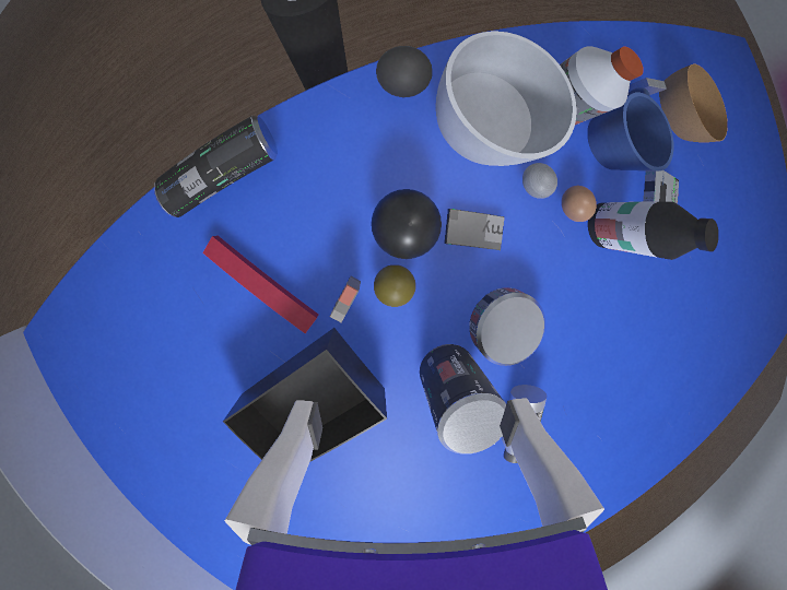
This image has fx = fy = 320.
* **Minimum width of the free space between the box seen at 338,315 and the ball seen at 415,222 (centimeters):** 4.2
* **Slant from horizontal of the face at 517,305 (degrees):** 0
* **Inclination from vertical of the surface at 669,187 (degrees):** 90
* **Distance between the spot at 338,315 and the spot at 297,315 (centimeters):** 6.2
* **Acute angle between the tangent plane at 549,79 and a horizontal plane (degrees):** 88
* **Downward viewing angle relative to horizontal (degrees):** 77
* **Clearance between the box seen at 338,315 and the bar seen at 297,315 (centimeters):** 2.3
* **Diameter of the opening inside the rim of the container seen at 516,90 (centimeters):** 12.1
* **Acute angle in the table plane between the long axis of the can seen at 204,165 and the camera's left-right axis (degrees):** 23
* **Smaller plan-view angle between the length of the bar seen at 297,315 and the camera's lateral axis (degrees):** 39
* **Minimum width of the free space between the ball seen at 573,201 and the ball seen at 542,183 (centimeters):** 1.6
